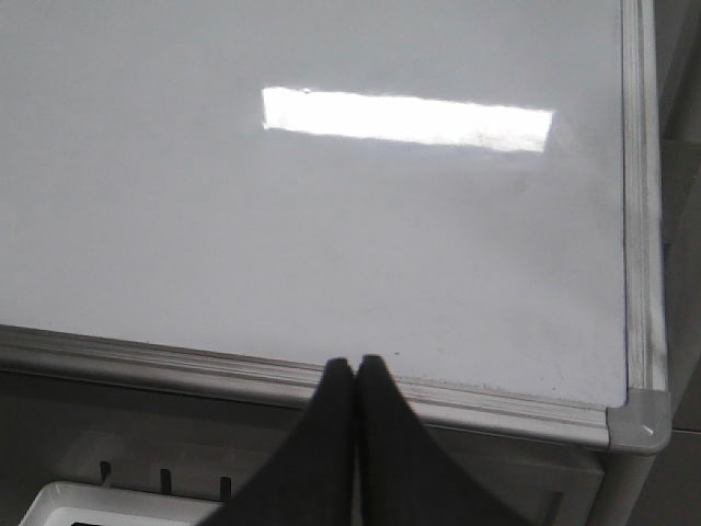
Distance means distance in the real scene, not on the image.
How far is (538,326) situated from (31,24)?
13.34 inches

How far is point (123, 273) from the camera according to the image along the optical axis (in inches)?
11.13

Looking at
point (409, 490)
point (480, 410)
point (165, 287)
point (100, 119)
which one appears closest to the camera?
point (409, 490)

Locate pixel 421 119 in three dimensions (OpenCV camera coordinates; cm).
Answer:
(3.9, -7.7, 31.4)

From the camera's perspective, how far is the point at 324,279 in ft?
0.934

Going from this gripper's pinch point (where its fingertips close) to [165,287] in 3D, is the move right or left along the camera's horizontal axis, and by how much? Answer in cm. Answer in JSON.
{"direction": "left", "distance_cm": 9.9}

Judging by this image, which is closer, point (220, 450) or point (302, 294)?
point (302, 294)

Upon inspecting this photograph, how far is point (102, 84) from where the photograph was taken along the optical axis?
31.2cm

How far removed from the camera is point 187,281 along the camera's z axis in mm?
282

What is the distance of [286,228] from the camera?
0.292 meters

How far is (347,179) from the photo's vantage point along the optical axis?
301 mm

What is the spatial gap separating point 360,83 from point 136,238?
0.155 metres

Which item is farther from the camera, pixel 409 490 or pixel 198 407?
pixel 198 407

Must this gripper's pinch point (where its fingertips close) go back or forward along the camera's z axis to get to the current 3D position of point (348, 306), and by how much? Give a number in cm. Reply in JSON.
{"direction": "forward", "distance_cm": 16.4}

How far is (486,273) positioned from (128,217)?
0.195 meters

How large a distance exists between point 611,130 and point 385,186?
138 mm

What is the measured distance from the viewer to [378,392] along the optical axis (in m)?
0.094

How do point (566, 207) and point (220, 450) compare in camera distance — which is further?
point (220, 450)

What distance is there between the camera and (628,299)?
0.280m

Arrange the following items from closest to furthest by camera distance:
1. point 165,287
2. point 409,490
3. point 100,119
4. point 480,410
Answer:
point 409,490 < point 480,410 < point 165,287 < point 100,119

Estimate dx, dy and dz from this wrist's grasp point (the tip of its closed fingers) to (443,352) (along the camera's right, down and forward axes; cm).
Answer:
(4.4, 2.0, 15.8)

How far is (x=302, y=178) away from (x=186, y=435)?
0.166 meters

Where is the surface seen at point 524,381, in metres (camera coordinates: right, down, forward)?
(0.084, 0.065, 0.268)

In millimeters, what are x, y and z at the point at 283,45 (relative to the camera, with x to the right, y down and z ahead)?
(-43, -124, 324)

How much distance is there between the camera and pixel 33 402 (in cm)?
31.0

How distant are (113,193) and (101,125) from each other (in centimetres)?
4.2

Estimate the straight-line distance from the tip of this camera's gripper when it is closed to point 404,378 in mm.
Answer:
158
